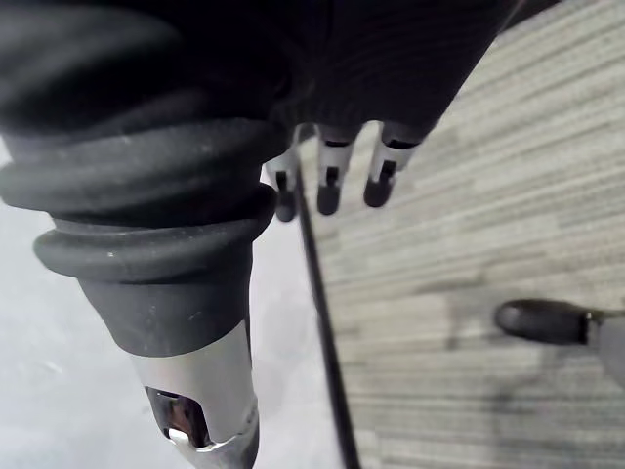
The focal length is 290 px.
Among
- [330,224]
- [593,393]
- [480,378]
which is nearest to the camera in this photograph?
[593,393]

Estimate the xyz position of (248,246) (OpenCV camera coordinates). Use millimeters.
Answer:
(-12, 0, 61)

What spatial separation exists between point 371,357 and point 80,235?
648 millimetres

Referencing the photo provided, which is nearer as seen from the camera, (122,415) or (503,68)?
(122,415)

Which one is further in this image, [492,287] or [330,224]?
[330,224]

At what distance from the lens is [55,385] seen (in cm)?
29.0

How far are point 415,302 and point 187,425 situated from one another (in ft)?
1.881

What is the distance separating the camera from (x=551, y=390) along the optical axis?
1.482 ft

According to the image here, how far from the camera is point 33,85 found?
0.035m

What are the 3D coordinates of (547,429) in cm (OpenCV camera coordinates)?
(37.5, 28.6, 44.9)

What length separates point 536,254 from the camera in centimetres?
47.6

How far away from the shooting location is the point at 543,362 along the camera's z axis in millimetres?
460

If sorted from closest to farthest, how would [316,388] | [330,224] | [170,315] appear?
[170,315]
[316,388]
[330,224]

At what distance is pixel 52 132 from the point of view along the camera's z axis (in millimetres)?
40

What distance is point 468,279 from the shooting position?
531 mm

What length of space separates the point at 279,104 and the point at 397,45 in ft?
0.090

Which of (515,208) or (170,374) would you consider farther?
(515,208)

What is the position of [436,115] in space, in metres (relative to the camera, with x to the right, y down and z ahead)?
(0.043, -0.042, 0.096)

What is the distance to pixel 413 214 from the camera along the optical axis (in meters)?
0.597

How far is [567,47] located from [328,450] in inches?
32.63

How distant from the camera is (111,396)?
0.325m

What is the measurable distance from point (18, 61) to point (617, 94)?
672 millimetres

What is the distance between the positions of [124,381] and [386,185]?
1.167ft
